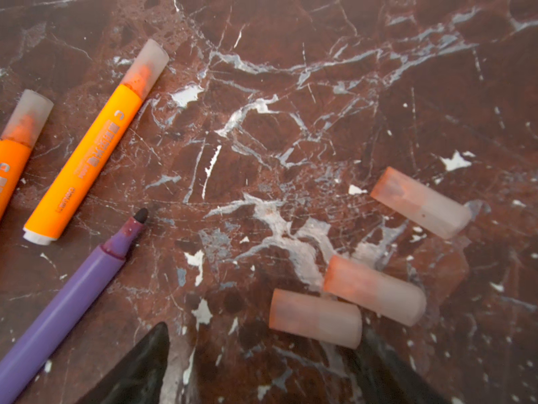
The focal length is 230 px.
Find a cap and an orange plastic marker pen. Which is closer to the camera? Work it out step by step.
Cap: pixel (148, 65), depth ≈ 14.9 cm
Orange plastic marker pen: pixel (61, 201), depth ≈ 12.7 cm
Comparison: 12.7 < 14.9
Closer: orange plastic marker pen
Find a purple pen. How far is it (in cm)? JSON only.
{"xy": [9, 377], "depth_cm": 10.3}
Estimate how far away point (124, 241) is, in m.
0.117
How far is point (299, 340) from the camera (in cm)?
10.1
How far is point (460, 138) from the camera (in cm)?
11.6
